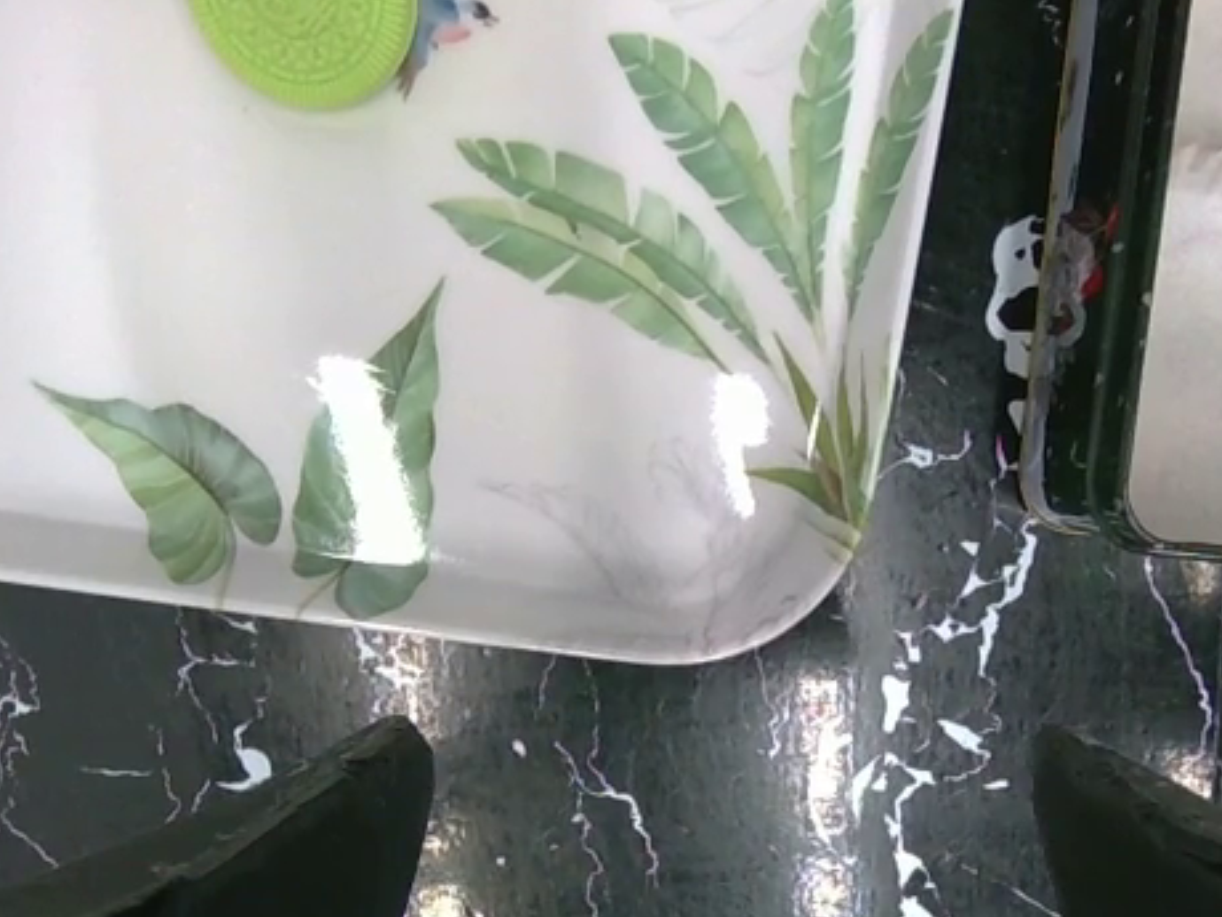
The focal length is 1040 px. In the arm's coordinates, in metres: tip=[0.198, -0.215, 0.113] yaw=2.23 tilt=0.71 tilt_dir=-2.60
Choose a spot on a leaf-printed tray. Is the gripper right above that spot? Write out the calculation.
Leaf-printed tray: at (561, 338)
Where the gripper would land: (703, 635)
Error right in the image ≈ -0.031 m
Error up in the image ≈ 0.066 m
Image right, in the arm's axes = (cos(yaw), sin(yaw)) = (cos(2.23), sin(2.23)) = (-0.612, 0.790)
Image up, in the arm's axes = (-sin(yaw), cos(yaw)) = (-0.790, -0.612)
Move = error right × image right + error up × image up = -0.031 × (-0.612, 0.790) + 0.066 × (-0.790, -0.612) = (-0.033, -0.065) m
New position = tip + move = (0.198, -0.215) + (-0.033, -0.065) = (0.165, -0.280) m
Length of the move = √((-0.033)² + (-0.065)²) = 0.073 m
Lined up (within 0.02 m)? 0.073 ≥ 0.02, so no
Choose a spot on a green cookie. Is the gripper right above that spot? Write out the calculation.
Green cookie: at (301, 22)
Where the gripper would land: (703, 635)
Error right in the image ≈ -0.081 m
Error up in the image ≈ 0.125 m
Image right, in the arm's axes = (cos(yaw), sin(yaw)) = (cos(2.23), sin(2.23)) = (-0.612, 0.790)
Image up, in the arm's axes = (-sin(yaw), cos(yaw)) = (-0.790, -0.612)
Move = error right × image right + error up × image up = -0.081 × (-0.612, 0.790) + 0.125 × (-0.790, -0.612) = (-0.049, -0.140) m
New position = tip + move = (0.198, -0.215) + (-0.049, -0.140) = (0.149, -0.355) m
Length of the move = √((-0.049)² + (-0.140)²) = 0.148 m
Lined up (within 0.02 m)? 0.148 ≥ 0.02, so no
